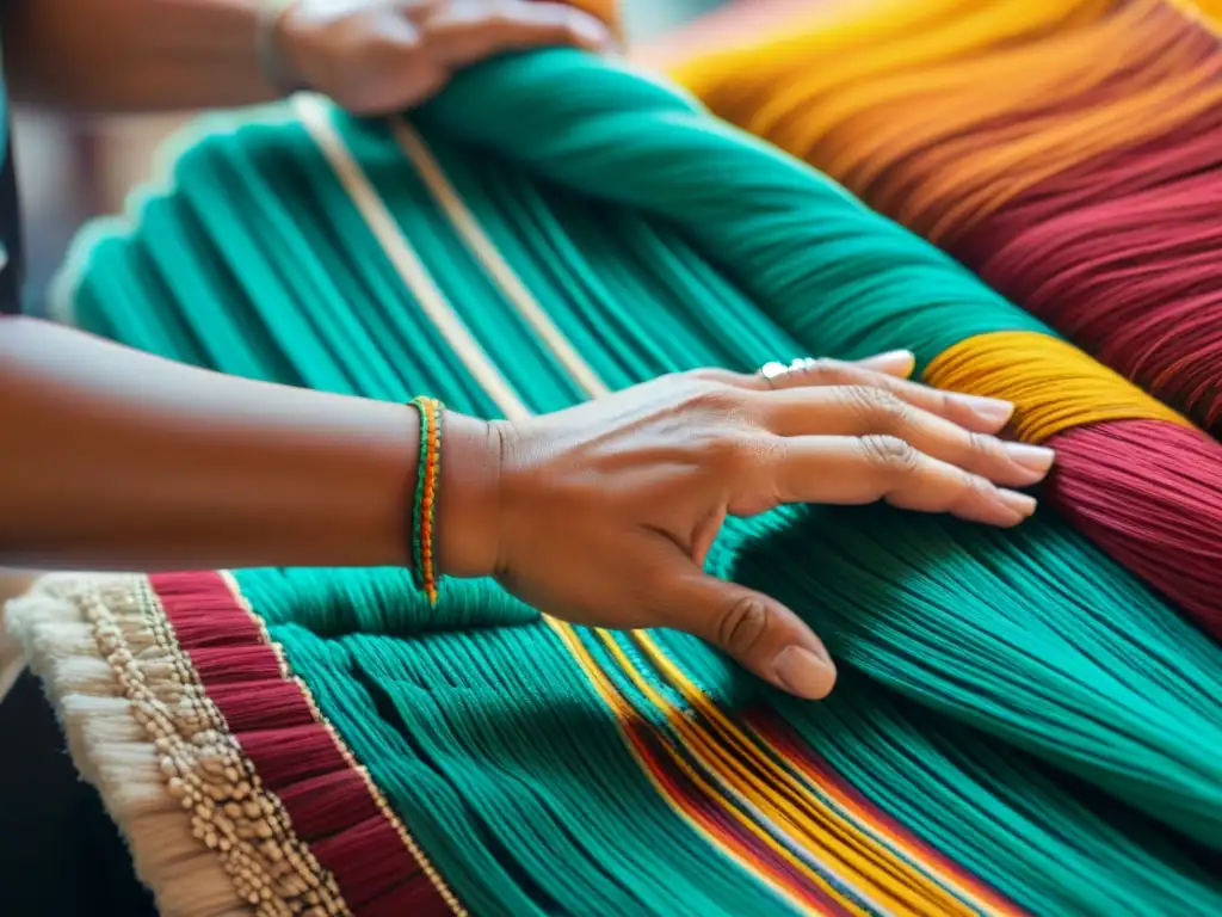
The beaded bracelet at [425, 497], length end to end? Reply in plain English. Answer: At full length, the beaded bracelet at [425, 497] measures close to 63 mm.
